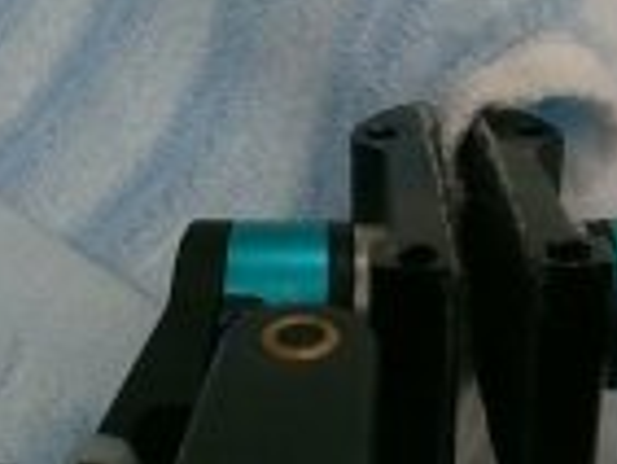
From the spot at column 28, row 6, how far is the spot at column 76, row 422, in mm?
Approximately 57 mm.
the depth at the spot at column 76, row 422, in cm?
Its depth is about 10.4 cm.
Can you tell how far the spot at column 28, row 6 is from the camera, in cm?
The spot at column 28, row 6 sits about 12.7 cm away.
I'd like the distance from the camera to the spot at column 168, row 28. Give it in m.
It's about 0.115 m away.
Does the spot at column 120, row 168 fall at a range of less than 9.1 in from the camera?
yes
